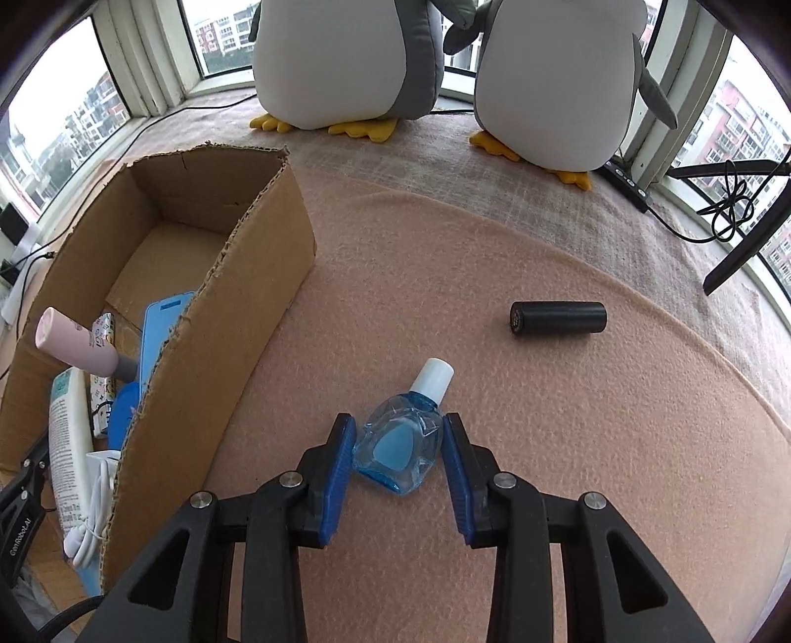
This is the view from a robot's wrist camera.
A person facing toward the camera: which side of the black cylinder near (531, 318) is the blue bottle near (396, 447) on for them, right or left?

Right.

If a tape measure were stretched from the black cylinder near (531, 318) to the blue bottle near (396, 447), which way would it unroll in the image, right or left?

Left.

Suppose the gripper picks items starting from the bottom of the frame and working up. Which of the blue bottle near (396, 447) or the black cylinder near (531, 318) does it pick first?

The blue bottle.

